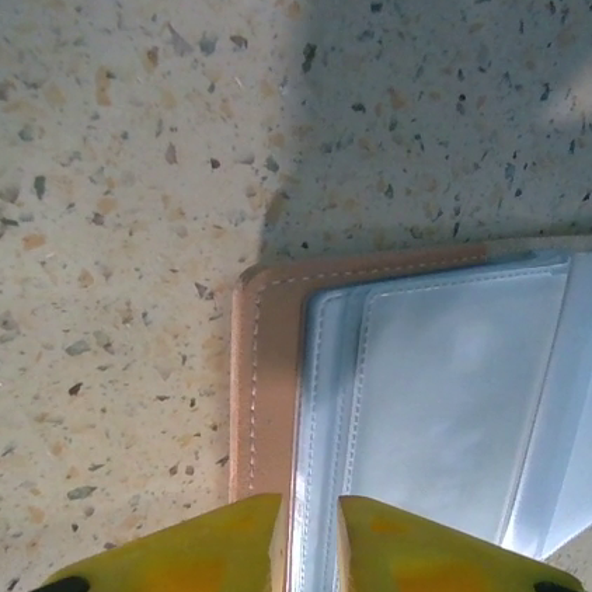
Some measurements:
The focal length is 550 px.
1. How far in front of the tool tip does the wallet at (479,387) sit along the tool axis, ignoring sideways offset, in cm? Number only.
3.6
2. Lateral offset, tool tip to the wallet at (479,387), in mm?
38 right
